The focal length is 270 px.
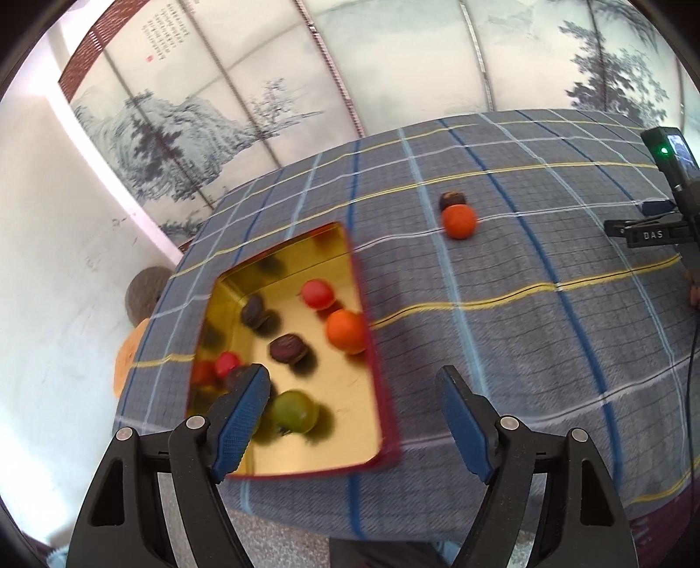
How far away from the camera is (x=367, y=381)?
211 mm

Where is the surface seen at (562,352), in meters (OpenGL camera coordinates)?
(0.162, -0.044, -0.155)

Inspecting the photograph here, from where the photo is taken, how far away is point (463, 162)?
359mm

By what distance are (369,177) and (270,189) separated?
26.4cm

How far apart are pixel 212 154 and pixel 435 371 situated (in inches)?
54.78

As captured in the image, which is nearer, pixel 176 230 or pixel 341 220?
pixel 341 220

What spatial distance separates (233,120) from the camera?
94.8cm

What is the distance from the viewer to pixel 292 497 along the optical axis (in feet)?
0.545

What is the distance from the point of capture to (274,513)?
0.525 ft

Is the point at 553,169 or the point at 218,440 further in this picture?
the point at 553,169

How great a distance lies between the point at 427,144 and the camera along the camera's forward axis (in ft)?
1.451

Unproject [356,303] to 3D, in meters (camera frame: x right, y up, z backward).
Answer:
(0.006, -0.008, -0.266)

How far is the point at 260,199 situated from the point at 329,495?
0.573 m

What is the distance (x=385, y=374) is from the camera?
20.8 centimetres

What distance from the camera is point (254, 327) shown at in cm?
28.5

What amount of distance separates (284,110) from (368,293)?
99.4 cm

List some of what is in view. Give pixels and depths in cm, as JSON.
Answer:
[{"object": "red tin", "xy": [385, 420], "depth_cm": 14.5}]

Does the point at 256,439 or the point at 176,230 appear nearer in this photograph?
the point at 256,439
